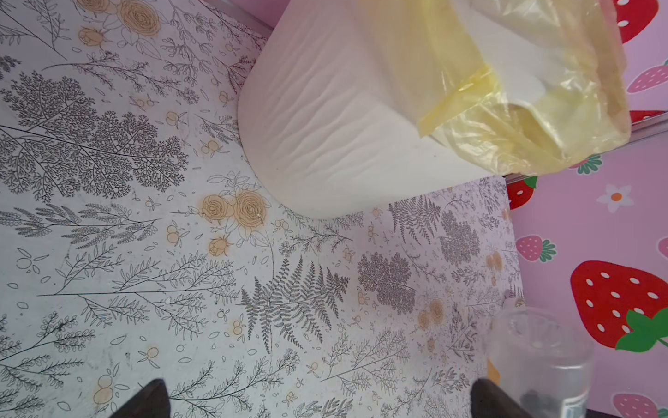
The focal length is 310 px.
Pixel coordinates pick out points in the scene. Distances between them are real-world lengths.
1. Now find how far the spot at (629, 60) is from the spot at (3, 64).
The distance from the spot at (3, 64) to the spot at (629, 60) is 83.6 centimetres.
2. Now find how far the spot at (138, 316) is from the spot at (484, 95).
The distance from the spot at (484, 95) to the spot at (138, 316) is 30.6 centimetres.
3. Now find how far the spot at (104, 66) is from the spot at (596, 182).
The distance from the spot at (596, 182) to the spot at (104, 66) is 97.3 centimetres.
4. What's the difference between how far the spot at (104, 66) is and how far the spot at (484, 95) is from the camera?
How much farther the spot at (104, 66) is than the spot at (484, 95) from the camera: 12.4 centimetres.
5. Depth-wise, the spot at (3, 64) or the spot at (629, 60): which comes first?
Looking at the spot at (3, 64) and the spot at (629, 60), what sits nearer the lens is the spot at (3, 64).
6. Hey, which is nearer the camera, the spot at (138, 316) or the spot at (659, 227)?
Of the spot at (138, 316) and the spot at (659, 227), the lower depth value goes to the spot at (138, 316).
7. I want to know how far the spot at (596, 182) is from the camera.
The z-distance from the camera to the spot at (596, 182) is 76.7 centimetres.
